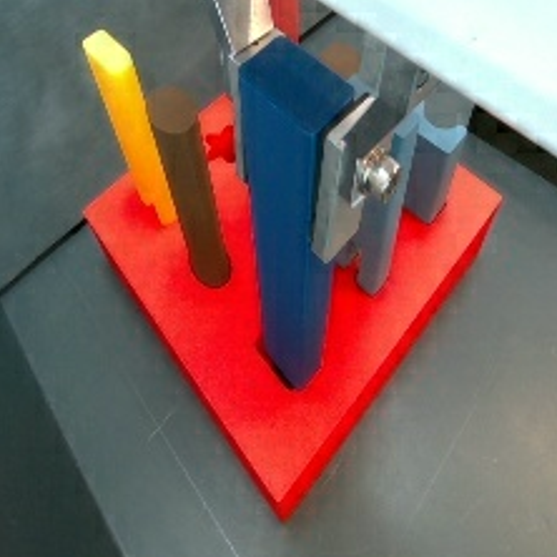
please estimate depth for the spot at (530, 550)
0.237 metres
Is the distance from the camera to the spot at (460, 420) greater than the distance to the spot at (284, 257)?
yes
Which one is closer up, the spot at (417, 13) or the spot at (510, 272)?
the spot at (417, 13)
